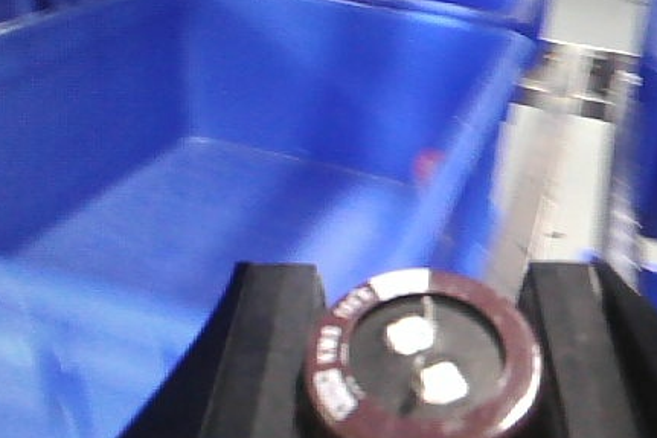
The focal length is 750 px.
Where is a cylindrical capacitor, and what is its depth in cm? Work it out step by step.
Pixel: (426, 362)
Edge pixels: (307, 386), (538, 386)
Span in the image = 538 - 307 = 231 px
Physical span ~ 2.5 cm
Distance = focal length * physical span / span in the image = 750 * 2.5 / 231 = 8.1 cm
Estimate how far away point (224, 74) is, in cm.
66.7
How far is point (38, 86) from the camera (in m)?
0.513
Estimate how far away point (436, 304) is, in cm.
9.6
